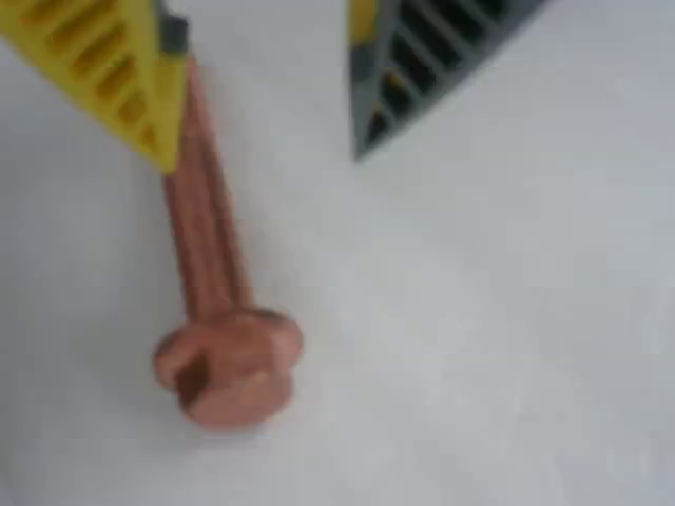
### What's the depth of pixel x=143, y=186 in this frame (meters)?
About 0.158 m.

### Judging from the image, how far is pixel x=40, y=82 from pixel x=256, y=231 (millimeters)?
Approximately 80 mm.

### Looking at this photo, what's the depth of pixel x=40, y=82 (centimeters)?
That's 14.7 cm.

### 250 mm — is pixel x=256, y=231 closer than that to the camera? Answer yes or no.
yes

